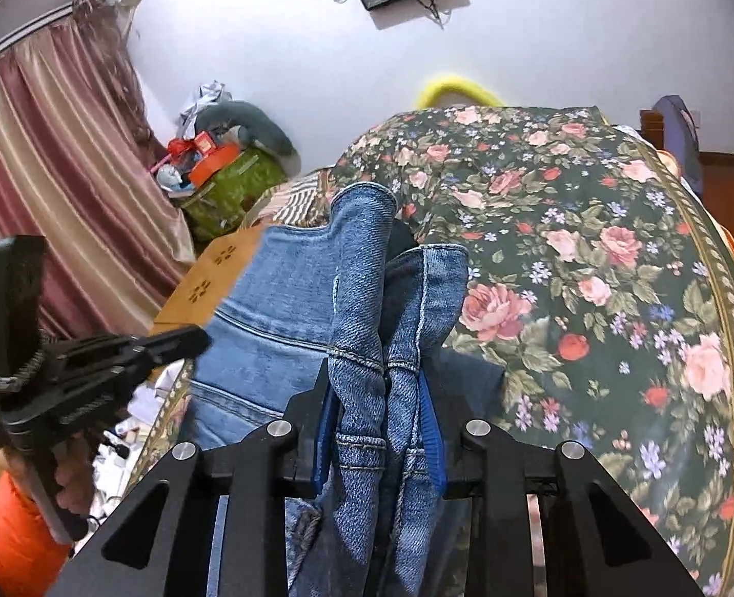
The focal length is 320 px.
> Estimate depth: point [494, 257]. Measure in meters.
0.305 meters.
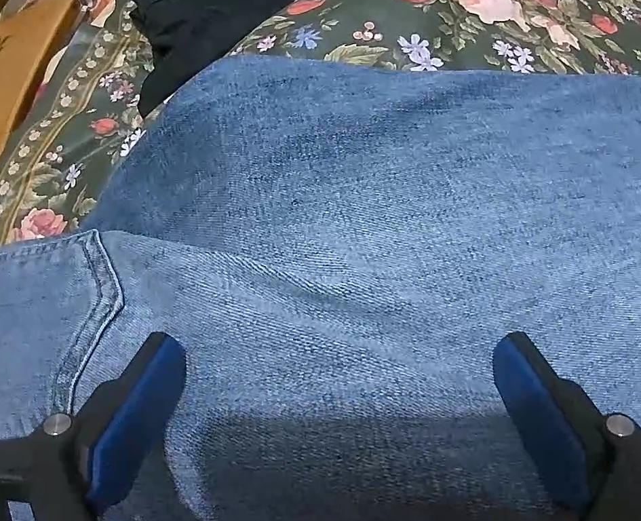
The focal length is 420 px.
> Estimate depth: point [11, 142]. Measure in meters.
0.270 meters.
